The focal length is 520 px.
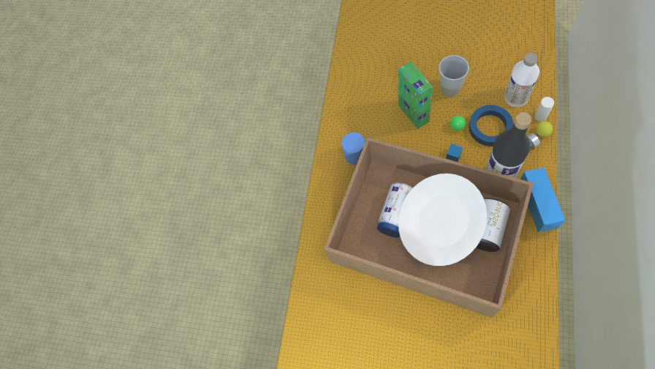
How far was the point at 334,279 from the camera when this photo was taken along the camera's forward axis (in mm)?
1283

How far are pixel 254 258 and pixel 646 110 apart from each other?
1.463 metres

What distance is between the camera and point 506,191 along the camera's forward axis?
125.9 centimetres

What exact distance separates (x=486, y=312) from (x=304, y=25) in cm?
182.3

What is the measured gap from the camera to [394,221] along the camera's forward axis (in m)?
1.249

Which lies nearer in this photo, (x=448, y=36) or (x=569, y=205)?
(x=448, y=36)

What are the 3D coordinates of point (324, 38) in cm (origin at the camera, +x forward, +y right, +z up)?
(252.7, -1.6, 70.6)

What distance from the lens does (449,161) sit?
1234mm

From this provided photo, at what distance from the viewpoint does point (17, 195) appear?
7.898 feet

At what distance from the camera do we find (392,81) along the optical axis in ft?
4.854

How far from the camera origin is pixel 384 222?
1.256 metres

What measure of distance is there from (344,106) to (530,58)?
49.6 centimetres

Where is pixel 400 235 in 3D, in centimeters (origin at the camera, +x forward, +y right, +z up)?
(123.8, 17.4, -12.0)

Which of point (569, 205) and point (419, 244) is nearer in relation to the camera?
point (419, 244)

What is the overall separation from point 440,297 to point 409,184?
303 mm

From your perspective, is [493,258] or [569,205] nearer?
[493,258]

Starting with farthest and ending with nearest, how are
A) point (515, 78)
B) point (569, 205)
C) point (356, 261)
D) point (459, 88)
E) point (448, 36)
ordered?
point (569, 205) > point (448, 36) > point (459, 88) > point (515, 78) > point (356, 261)

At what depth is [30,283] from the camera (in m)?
2.228

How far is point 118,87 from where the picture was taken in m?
2.572

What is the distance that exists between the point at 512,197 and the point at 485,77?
1.213ft

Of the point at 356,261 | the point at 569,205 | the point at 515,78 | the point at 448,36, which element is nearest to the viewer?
the point at 356,261

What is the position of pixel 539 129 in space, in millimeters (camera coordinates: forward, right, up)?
(1332, 542, 141)

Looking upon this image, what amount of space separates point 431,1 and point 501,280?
865mm
